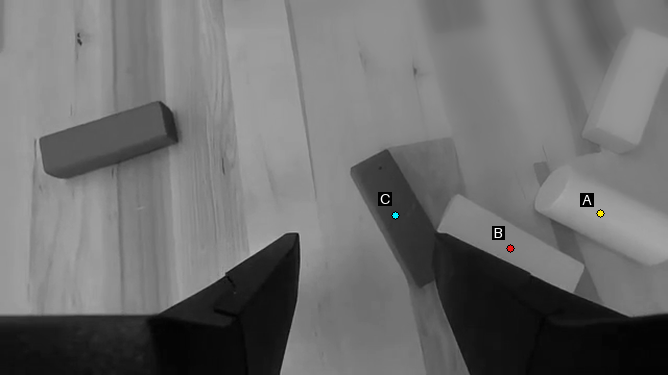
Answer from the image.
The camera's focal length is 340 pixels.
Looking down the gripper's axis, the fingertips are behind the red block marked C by 7.3 centimeters.
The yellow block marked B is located 10.8 centimeters from the end effector's fingertips.
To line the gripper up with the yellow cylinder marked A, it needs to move 12.3 centimeters right.
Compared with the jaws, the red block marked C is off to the right.
